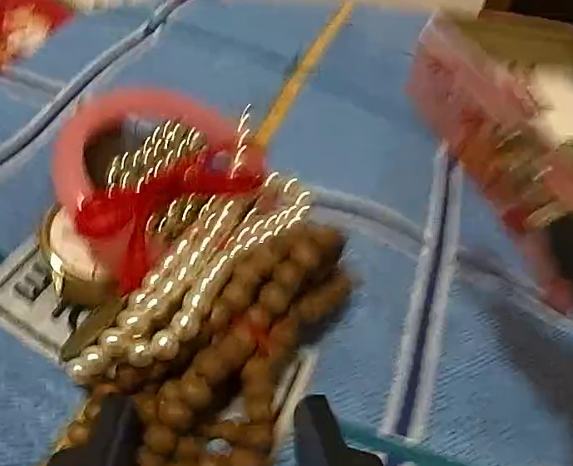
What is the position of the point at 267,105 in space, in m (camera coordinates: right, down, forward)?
(-0.007, -0.056, 0.221)

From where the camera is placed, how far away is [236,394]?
0.120m

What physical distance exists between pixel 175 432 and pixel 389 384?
2.63 inches

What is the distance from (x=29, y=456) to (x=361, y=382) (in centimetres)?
9.3

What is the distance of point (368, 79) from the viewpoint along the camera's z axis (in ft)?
0.834

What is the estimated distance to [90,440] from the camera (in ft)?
0.297

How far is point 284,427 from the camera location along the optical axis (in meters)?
0.128

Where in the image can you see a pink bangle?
[85, 131]

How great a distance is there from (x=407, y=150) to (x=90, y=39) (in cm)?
16.0

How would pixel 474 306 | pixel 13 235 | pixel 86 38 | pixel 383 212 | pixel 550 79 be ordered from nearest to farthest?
pixel 13 235 < pixel 474 306 < pixel 383 212 < pixel 86 38 < pixel 550 79

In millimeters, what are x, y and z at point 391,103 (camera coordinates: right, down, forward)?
(53, -64, 245)

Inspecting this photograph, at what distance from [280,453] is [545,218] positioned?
134 mm

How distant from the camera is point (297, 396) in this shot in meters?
0.135

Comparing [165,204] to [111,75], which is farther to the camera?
[111,75]

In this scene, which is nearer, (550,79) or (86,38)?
(86,38)

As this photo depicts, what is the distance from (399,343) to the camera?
15.6 cm

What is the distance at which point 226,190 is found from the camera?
154mm

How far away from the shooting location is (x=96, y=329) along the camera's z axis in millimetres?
122

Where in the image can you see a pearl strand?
[200, 280]
